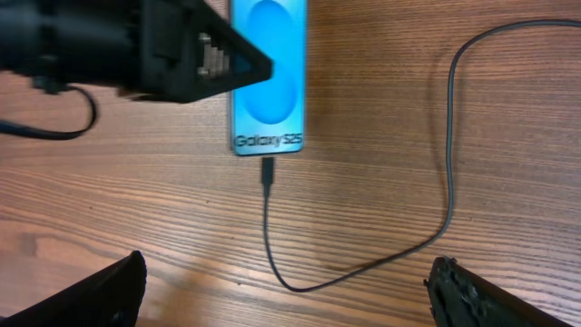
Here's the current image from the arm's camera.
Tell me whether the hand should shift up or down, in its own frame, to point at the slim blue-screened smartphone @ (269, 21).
Up

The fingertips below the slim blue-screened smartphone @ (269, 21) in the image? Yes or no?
Yes

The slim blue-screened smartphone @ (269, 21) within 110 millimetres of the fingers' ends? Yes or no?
No

